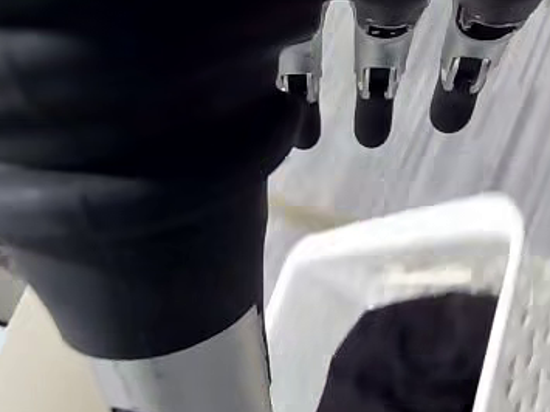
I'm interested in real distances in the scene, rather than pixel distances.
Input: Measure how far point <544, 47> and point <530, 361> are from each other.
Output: around 45.8 in
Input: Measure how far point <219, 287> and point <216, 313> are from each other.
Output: around 0.2 in
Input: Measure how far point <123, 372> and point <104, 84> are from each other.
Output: around 1.8 in
